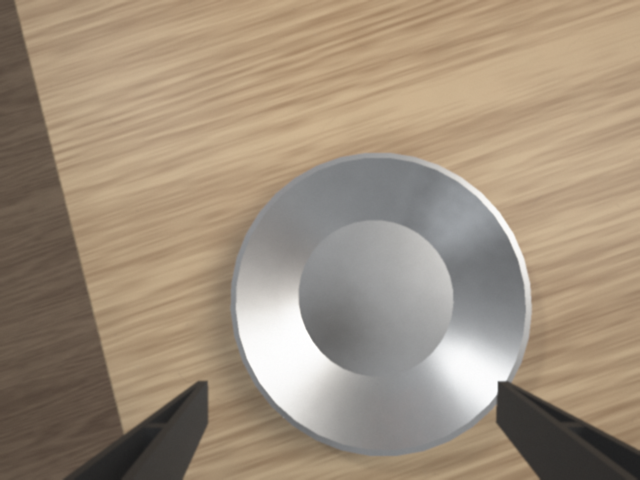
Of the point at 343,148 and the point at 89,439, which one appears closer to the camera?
the point at 343,148

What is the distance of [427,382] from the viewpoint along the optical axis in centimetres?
22.0

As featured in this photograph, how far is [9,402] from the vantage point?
109.3 cm

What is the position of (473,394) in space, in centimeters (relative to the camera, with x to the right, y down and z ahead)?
(8.2, 8.3, 20.9)

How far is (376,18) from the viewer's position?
260 mm

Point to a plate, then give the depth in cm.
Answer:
[380,304], 23.1 cm

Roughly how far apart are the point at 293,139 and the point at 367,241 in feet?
0.27

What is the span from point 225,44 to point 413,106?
0.428 feet

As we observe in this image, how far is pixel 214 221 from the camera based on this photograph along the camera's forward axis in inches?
9.59

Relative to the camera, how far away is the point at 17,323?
3.678 feet

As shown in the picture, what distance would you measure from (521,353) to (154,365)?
20.8cm

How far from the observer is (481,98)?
25.1 centimetres

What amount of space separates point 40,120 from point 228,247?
4.282 feet

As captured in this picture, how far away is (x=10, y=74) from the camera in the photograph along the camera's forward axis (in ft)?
4.01

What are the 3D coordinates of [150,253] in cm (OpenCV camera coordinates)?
(-10.5, 0.8, 24.2)

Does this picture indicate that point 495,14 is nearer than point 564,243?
No

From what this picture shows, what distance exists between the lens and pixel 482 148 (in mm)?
247

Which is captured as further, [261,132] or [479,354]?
[261,132]
